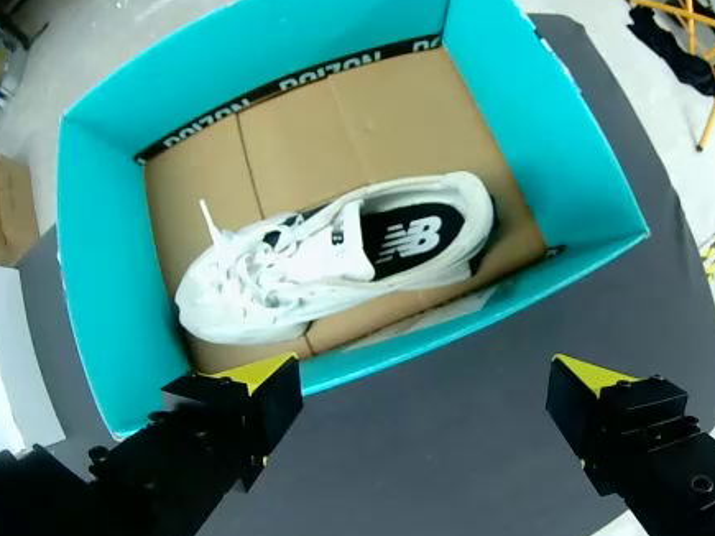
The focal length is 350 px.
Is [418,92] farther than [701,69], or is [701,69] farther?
[701,69]

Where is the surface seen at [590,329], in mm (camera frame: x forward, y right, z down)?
(310, 246, 73)

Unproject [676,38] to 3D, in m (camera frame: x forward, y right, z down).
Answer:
(1.006, 1.750, -1.309)

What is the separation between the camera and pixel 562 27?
1.093 feet

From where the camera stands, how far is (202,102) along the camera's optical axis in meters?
0.314

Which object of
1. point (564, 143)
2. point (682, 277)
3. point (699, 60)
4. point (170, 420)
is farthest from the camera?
point (699, 60)

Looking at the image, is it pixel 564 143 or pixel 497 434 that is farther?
pixel 497 434

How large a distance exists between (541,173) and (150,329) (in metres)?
0.394

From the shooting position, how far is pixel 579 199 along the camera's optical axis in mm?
226

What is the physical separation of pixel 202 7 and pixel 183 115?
163.0 cm

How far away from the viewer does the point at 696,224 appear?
3.240 ft

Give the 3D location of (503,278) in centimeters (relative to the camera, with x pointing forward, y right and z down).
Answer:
(31.4, 13.9, 1.2)

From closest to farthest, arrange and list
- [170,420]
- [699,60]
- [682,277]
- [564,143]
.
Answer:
[170,420] < [564,143] < [682,277] < [699,60]

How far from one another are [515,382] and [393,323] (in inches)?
5.53

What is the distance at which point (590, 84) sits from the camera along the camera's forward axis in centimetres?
32.5

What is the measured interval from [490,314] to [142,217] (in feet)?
1.196

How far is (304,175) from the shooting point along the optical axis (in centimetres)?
34.5

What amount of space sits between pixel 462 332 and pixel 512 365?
0.612 feet

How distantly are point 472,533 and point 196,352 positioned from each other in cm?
37.0

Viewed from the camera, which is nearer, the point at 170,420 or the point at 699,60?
the point at 170,420

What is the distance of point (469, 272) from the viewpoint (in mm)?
311

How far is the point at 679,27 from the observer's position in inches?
39.41

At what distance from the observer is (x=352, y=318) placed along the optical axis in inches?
12.95
